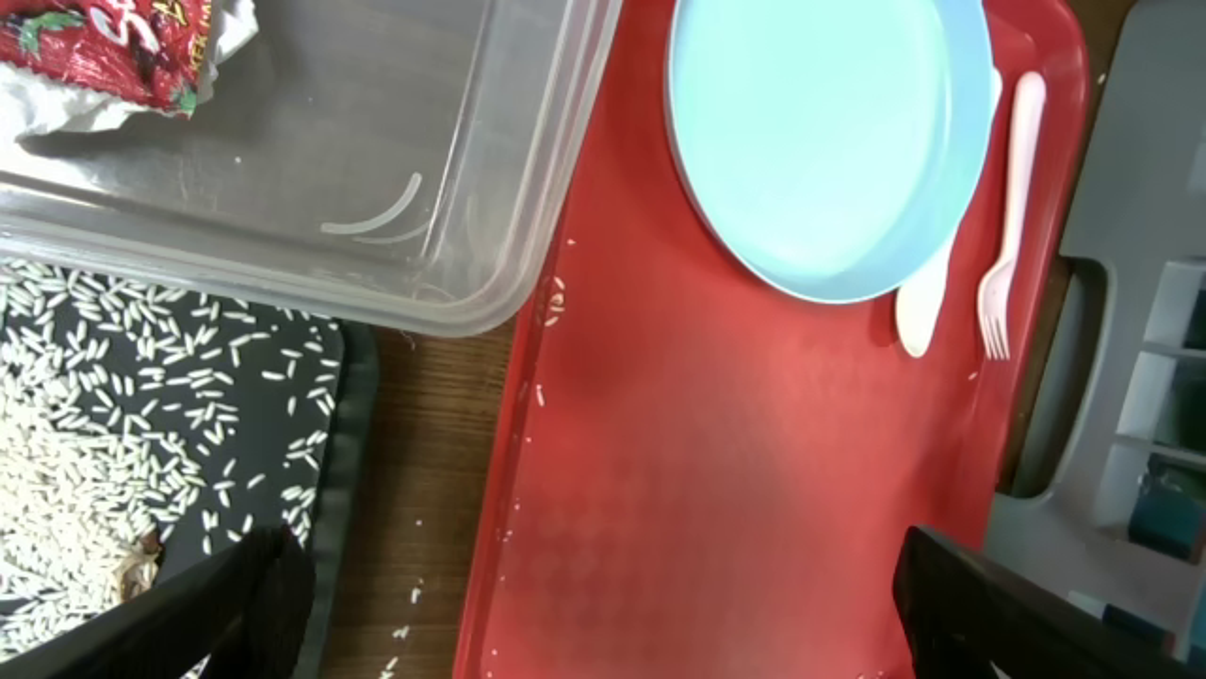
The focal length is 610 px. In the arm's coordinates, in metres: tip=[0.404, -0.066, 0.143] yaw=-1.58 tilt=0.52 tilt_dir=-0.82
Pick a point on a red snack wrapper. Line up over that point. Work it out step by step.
Red snack wrapper: pixel (114, 46)
Going straight down, the gripper lands at: (445, 387)
Gap right in the picture: about -0.089 m
Gap up in the picture: about 0.101 m
Picture right, in the arm's axes = (cos(yaw), sin(yaw)) = (cos(-1.58), sin(-1.58)) = (-0.009, -1.000)
Picture up, in the arm's axes = (-sin(yaw), cos(yaw)) = (1.000, -0.009)
Move = gap right * picture right + gap up * picture up = -0.089 * (-0.009, -1.000) + 0.101 * (1.000, -0.009) = (0.102, 0.088) m
New position = tip + move = (0.404, -0.066) + (0.102, 0.088) = (0.506, 0.022) m
Distance to move = sqrt(0.102^2 + 0.088^2) = 0.135 m
Lined up before moving (within 0.02 m)? 0.135 >= 0.02, so no
